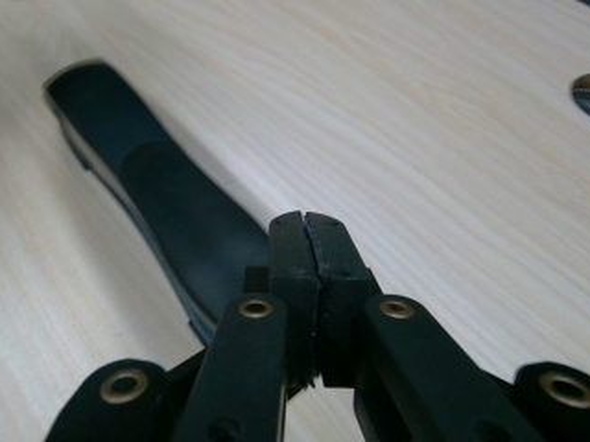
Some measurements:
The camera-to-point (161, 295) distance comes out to 0.225 m.
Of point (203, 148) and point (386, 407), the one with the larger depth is point (203, 148).
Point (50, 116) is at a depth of 0.282 m.
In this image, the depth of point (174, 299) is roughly 0.225 m.
